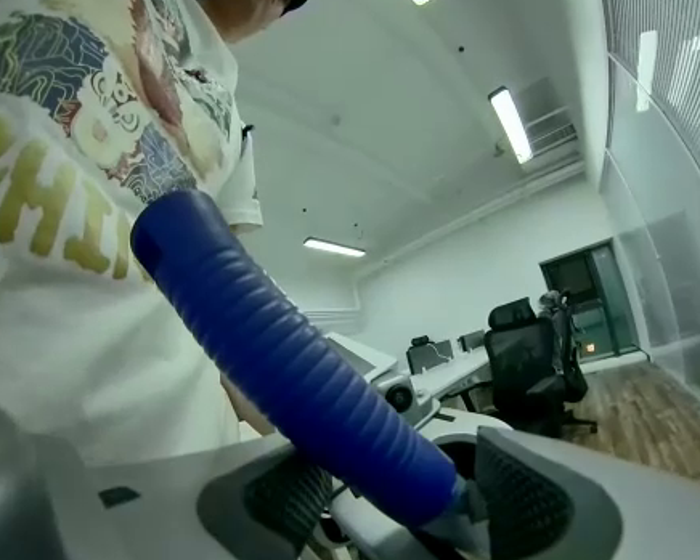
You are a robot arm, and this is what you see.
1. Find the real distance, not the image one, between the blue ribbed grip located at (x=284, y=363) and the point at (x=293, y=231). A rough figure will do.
4.8 m
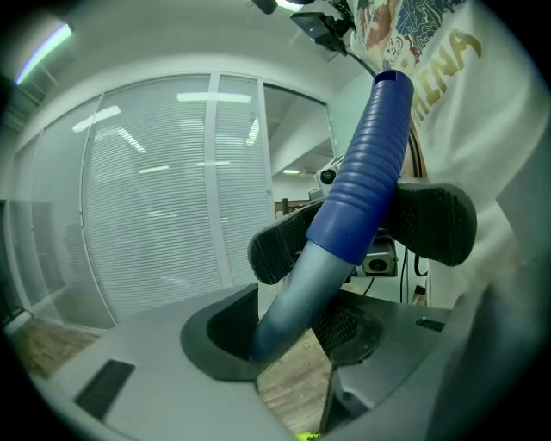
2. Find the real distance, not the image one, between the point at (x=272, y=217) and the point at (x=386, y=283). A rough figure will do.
1.5 m
